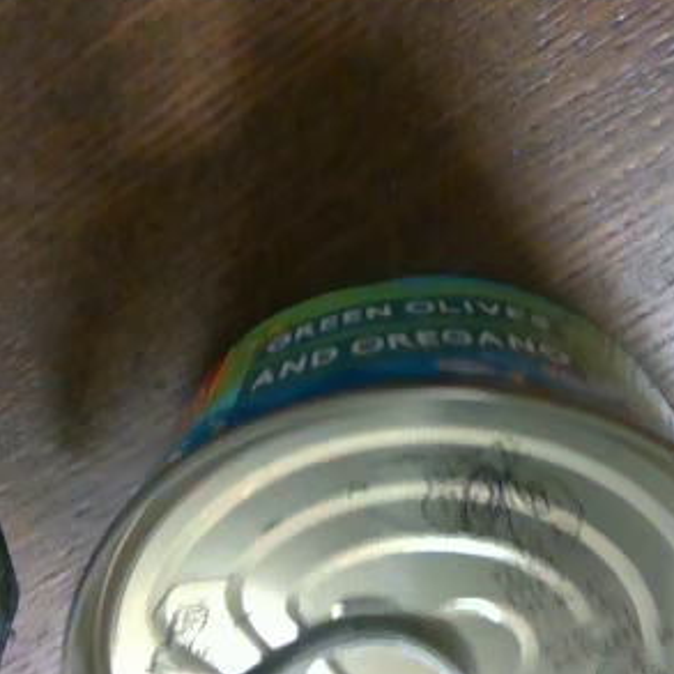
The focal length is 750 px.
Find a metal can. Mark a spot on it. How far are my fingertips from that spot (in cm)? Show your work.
Where the fingertips would meet: at (394, 559), depth ≈ 9.5 cm
Metal can: at (456, 481), depth ≈ 7.0 cm
Forward = object depth - fingertip depth = 7.0 - 9.5 = -2.5 cm
Right of the fingertips ≈ 0.6 cm
Down from the fingertips ≈ -1.6 cm
Distance = √(forward² + right² + down²) = √((-2.5)² + 0.6² + (-1.6)²) = 3.0 cm
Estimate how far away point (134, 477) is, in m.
0.106
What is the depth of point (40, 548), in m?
0.110
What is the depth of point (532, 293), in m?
0.093
